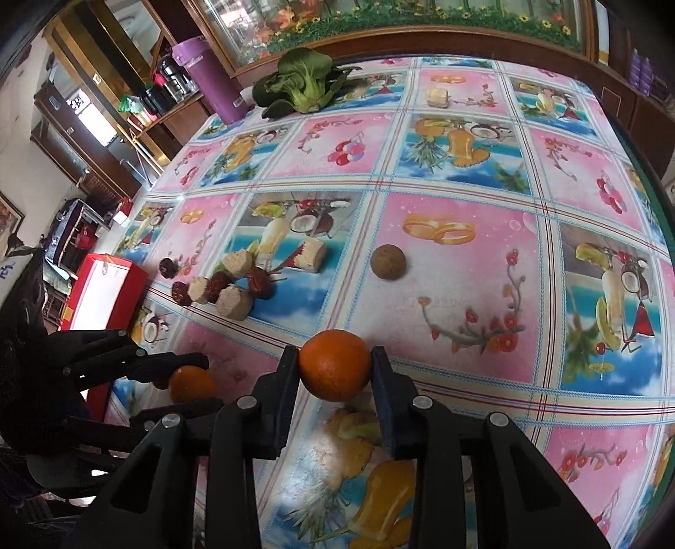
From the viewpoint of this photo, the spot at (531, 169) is 17.1 cm away.
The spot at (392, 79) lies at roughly 30.7 cm from the camera.
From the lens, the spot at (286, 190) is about 24.7 cm away.
